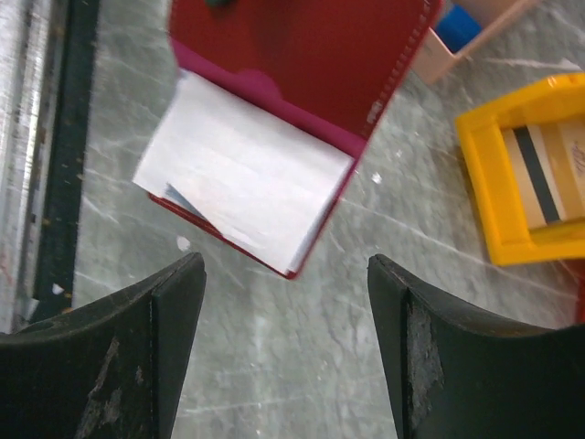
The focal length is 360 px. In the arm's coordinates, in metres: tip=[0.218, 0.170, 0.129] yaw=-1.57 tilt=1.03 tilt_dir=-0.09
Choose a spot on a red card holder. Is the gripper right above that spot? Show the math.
Red card holder: pixel (324, 64)
Spot straight below the gripper: (288, 258)
Gap right in the image ≈ 0.009 m
Gap up in the image ≈ 0.073 m
Image right, in the arm's axes = (cos(yaw), sin(yaw)) = (cos(-1.57), sin(-1.57)) = (0.001, -1.000)
Image up, in the arm's axes = (-sin(yaw), cos(yaw)) = (1.000, 0.001)
Move = gap right × image right + gap up × image up = 0.009 × (0.001, -1.000) + 0.073 × (1.000, 0.001) = (0.073, -0.009) m
New position = tip + move = (0.218, 0.170) + (0.073, -0.009) = (0.291, 0.161) m
Length of the move = √(0.073² + (-0.009)²) = 0.074 m
Lined up (within 0.02 m)? 0.074 ≥ 0.02, so no
